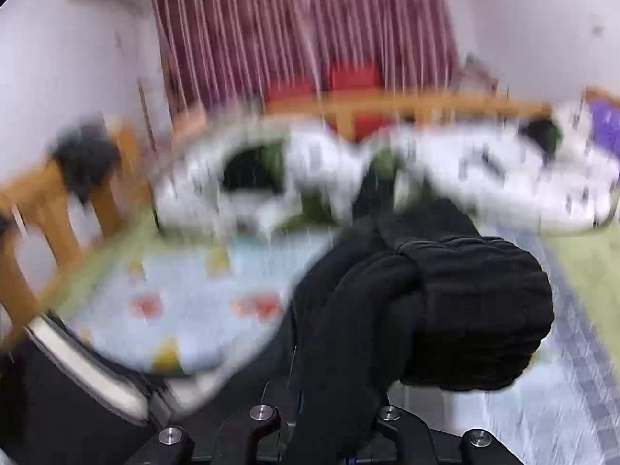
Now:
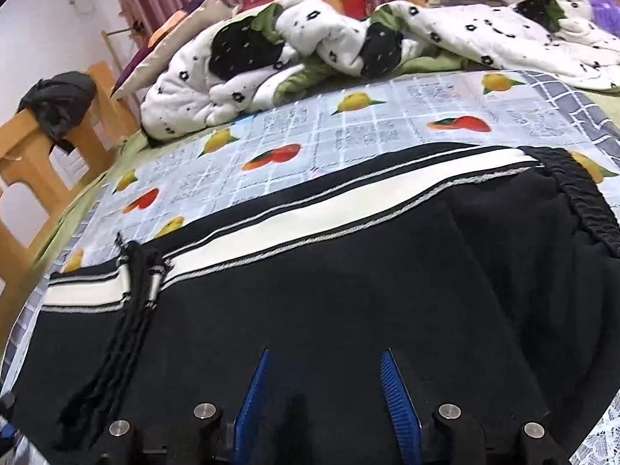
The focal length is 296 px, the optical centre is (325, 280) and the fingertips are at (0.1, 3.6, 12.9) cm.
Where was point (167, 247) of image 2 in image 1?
[163, 375]
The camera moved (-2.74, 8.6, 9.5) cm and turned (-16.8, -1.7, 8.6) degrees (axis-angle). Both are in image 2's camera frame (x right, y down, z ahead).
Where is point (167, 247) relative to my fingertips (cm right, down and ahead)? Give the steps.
Same point in image 1: (163, 375)
Lens distortion: too large to triangulate
Estimated depth ≈ 26.8 cm
Right of the camera ≈ -15.9 cm
Down from the camera ≈ -3.3 cm
Offset = (right, down, depth) - fingertips = (-15.9, -3.3, 26.8) - (0.1, 3.6, 12.9) = (-16.0, -6.9, 13.9) cm
Between the fingers? no
